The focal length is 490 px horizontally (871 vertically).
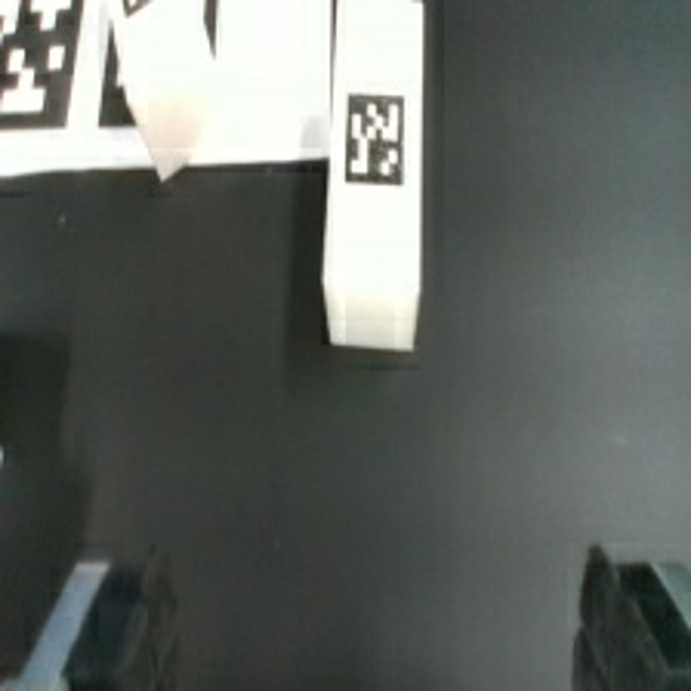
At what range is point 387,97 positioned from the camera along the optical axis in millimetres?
164

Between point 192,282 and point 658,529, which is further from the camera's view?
point 192,282

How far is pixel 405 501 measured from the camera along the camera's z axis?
0.166 m

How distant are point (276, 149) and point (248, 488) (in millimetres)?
77

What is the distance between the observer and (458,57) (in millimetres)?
201

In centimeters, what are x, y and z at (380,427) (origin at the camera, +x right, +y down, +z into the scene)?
(1.1, 1.7, 17.1)

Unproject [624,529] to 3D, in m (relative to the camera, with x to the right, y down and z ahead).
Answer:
(0.090, 0.035, 0.161)

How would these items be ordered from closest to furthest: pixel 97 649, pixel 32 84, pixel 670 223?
pixel 97 649 < pixel 670 223 < pixel 32 84

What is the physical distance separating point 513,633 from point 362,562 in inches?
1.95

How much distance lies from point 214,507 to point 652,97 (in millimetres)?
189

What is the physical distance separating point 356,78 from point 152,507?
0.357ft

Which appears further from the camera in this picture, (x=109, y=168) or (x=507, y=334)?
(x=109, y=168)

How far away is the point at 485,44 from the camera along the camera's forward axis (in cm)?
20.2

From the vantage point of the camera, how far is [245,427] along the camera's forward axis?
0.174 meters

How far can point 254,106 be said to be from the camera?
20.1 centimetres

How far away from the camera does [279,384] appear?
0.579 feet

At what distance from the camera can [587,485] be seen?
6.46 inches

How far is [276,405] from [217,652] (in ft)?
0.162

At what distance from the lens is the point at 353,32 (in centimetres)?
16.9

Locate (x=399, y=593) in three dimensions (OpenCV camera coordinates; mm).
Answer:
(16, 47, 160)

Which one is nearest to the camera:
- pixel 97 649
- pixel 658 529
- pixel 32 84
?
pixel 97 649

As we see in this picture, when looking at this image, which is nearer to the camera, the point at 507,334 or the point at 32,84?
the point at 507,334

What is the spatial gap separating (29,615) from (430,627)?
134 millimetres
